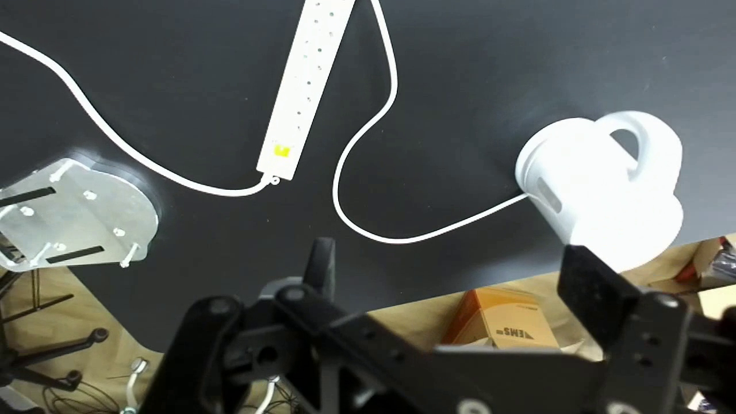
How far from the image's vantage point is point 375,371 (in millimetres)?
81

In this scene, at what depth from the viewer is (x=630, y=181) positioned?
0.46 m

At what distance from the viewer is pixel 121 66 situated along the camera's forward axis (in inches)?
20.33

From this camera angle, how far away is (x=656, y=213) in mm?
464

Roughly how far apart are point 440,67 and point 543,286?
1758 millimetres

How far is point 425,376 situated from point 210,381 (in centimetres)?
4.2

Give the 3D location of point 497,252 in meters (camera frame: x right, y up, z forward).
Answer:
(0.223, -0.075, 0.737)

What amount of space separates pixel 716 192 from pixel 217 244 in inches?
32.02

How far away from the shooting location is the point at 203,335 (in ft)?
0.32

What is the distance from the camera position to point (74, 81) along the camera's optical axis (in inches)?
20.60

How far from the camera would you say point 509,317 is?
74.10 inches

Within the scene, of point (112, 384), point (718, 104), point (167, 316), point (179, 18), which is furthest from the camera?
point (112, 384)

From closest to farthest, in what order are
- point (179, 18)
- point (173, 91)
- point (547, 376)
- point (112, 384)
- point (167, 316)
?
point (547, 376)
point (179, 18)
point (173, 91)
point (167, 316)
point (112, 384)

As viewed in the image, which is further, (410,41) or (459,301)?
(459,301)

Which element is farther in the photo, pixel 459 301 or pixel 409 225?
pixel 459 301

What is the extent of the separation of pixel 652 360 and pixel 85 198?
0.71m

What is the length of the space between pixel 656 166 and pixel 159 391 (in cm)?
50.9

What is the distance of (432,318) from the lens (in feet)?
6.58

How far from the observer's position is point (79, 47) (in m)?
0.50

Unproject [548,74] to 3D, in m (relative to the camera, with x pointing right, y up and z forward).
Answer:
(0.235, 0.178, 0.554)

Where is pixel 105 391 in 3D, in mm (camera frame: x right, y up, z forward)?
(-1494, -1033, 2391)

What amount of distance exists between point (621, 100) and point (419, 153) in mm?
285
